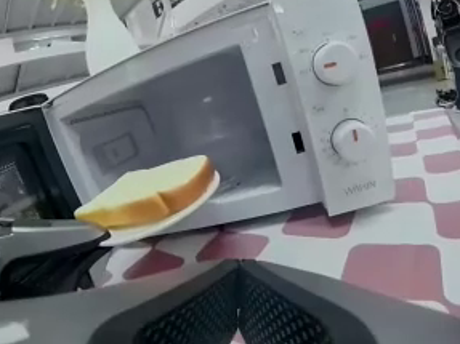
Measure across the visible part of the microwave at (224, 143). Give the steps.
True span ≈ 23.5 cm
Opposite edges: (193, 29), (246, 220)
Span in the image = √((246 - 193)² + (220 - 29)²) = 198 px
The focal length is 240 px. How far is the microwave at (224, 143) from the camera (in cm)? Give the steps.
Depth = focal length · true span / span in the image = 240 · 23.5 / 198 = 28.5 cm
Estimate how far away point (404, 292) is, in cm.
14.7
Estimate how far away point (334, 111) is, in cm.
22.2
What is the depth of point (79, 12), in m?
1.389
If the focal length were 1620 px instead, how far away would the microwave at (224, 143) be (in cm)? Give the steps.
Depth = focal length · true span / span in the image = 1620 · 23.5 / 198 = 192.3 cm
